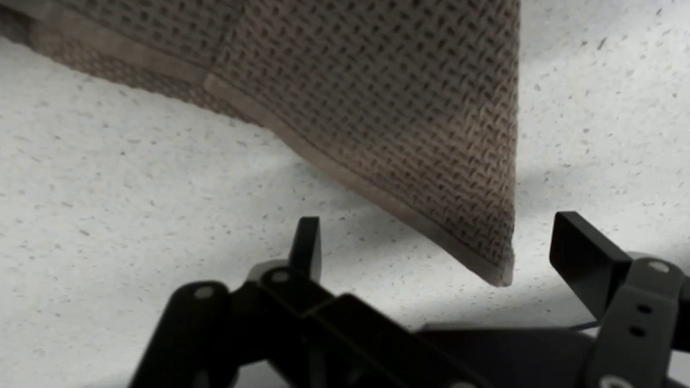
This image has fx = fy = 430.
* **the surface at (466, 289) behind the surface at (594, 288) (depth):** 13.1 cm.
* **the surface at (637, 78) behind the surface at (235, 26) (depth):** 3.3 cm.
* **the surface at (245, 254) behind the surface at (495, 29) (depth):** 11.1 cm.
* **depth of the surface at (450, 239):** 16.8 cm.
